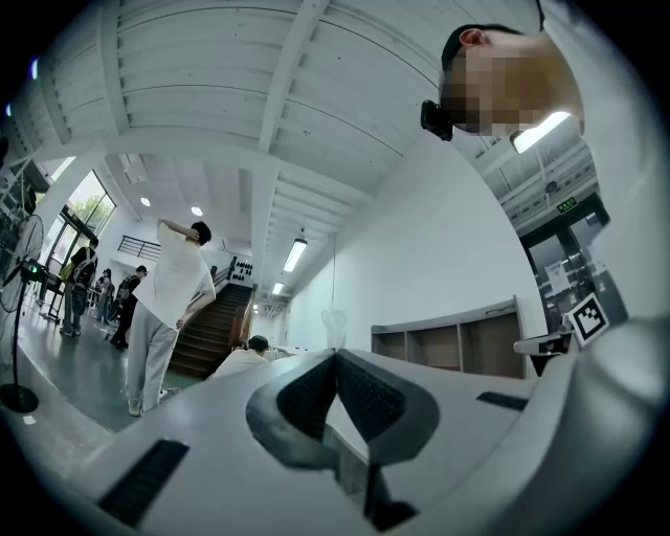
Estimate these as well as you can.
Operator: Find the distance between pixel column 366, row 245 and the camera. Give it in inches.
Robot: about 65.8 inches
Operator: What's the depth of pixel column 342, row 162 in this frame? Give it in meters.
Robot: about 1.500 meters
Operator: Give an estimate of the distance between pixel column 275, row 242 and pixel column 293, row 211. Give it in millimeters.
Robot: about 931 millimeters
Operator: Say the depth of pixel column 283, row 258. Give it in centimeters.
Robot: about 344.6 centimeters
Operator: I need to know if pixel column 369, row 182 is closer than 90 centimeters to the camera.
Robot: no
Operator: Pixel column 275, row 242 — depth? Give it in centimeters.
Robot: about 292.7 centimeters
